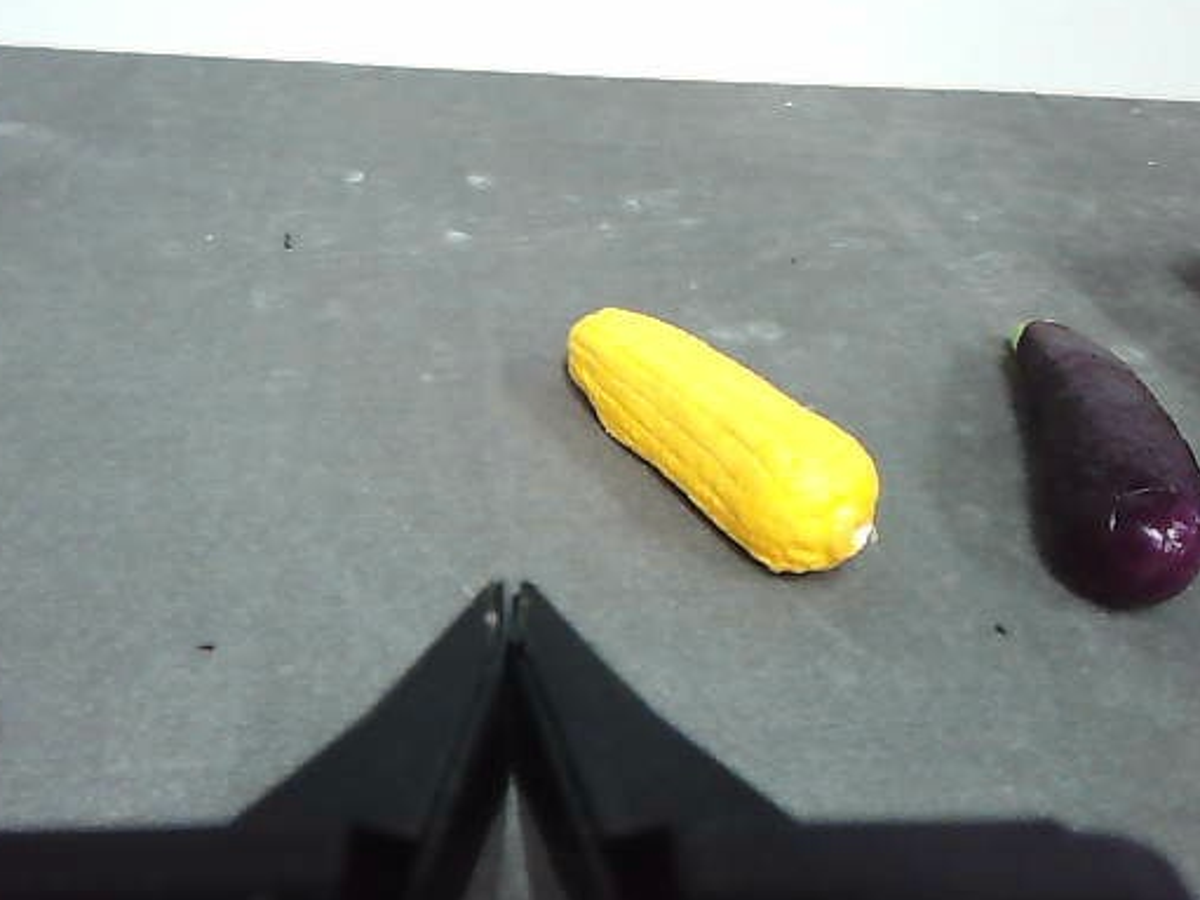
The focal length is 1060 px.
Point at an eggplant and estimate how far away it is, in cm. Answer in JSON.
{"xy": [1114, 461], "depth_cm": 31.8}
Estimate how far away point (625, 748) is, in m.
0.089
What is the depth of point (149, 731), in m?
0.250
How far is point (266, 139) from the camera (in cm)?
57.1
